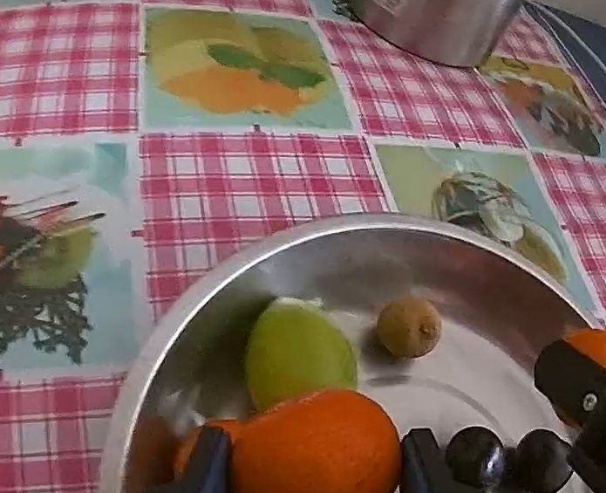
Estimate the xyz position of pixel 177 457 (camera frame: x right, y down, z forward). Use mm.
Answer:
(-44, 72, 170)

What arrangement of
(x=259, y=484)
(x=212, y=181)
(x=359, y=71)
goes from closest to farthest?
(x=259, y=484) < (x=212, y=181) < (x=359, y=71)

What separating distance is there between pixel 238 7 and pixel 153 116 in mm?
130

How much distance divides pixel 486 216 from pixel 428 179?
0.039 meters

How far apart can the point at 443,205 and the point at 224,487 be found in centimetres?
21.7

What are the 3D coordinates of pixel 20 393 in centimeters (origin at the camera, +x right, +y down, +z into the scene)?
(-10.6, 5.2, 17.4)

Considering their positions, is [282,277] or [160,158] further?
[160,158]

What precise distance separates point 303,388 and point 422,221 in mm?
94

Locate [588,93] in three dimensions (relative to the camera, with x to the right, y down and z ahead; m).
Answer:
(0.256, -0.144, 0.423)

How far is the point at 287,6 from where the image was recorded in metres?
0.362

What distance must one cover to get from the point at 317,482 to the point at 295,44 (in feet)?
0.960

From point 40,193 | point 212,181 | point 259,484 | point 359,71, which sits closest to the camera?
point 259,484

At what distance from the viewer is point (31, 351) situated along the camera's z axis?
0.184m

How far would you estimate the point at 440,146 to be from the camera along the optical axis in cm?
31.2

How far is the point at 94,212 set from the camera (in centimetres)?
22.6

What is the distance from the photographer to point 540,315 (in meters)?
0.232

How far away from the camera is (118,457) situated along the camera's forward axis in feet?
0.470

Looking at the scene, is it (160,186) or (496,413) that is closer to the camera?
(496,413)

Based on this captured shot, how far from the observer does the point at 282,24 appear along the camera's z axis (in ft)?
1.130

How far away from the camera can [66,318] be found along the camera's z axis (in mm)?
196

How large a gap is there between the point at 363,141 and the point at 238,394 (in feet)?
0.537

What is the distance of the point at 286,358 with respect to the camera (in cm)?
17.8

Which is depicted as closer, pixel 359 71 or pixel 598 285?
pixel 598 285
